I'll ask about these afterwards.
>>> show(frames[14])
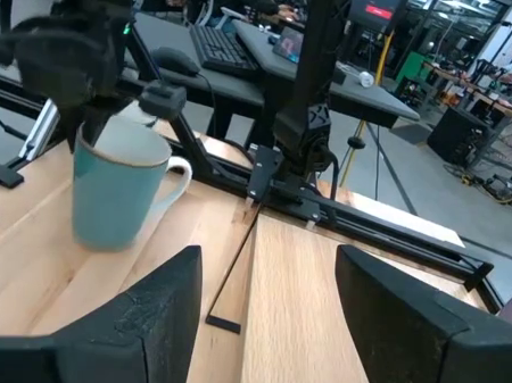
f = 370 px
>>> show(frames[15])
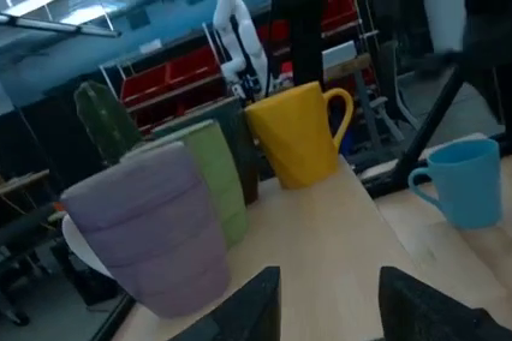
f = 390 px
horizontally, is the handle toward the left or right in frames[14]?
left

